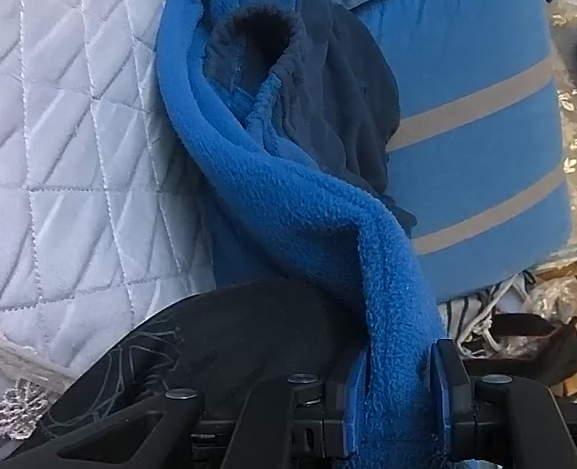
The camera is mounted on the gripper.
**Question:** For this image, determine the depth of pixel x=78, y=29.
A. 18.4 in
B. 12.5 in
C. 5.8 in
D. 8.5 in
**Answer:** D. 8.5 in

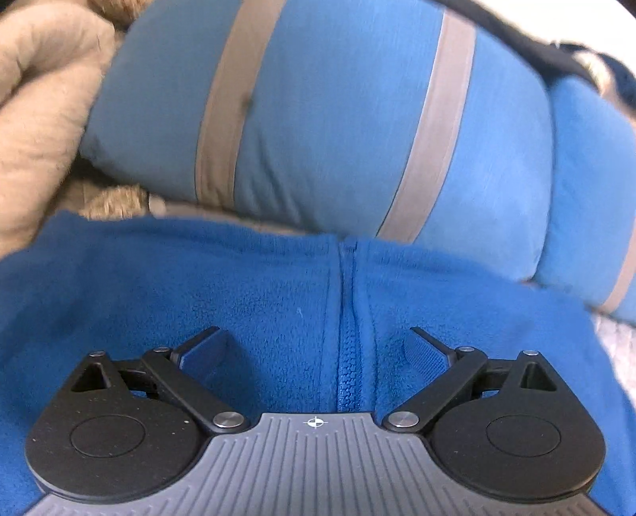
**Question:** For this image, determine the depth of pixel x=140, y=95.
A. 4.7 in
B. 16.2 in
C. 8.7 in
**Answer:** C. 8.7 in

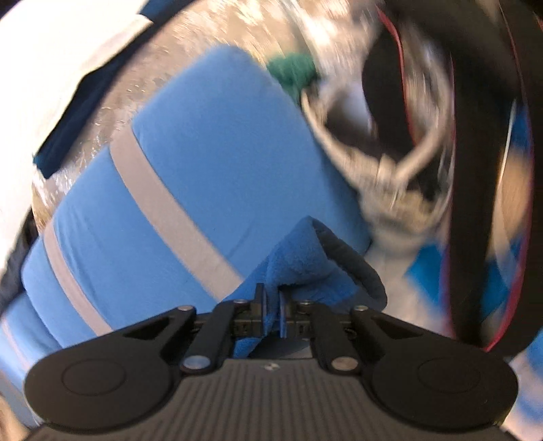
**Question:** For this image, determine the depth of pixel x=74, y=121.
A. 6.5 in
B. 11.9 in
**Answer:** B. 11.9 in

